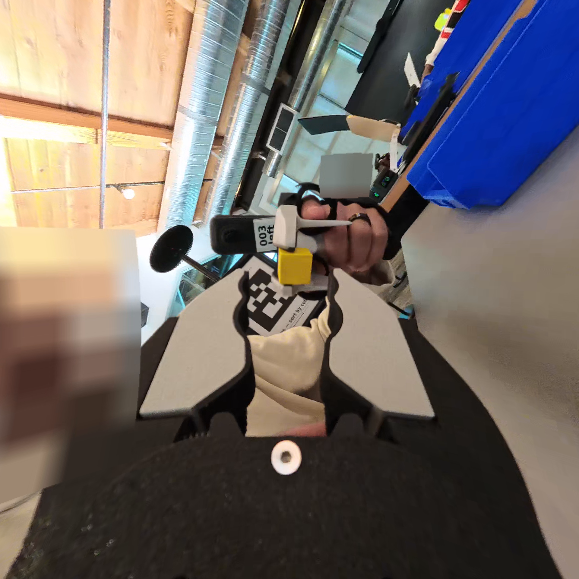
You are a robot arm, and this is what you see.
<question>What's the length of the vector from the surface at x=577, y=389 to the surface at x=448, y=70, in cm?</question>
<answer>91.7 cm.</answer>
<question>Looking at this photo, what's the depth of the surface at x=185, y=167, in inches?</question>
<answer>110.2 in.</answer>
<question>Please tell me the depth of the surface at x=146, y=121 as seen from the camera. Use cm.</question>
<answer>274.4 cm.</answer>
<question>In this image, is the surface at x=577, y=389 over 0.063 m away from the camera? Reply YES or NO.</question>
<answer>YES.</answer>
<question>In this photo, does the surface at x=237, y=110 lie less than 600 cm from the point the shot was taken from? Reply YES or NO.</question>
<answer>YES.</answer>
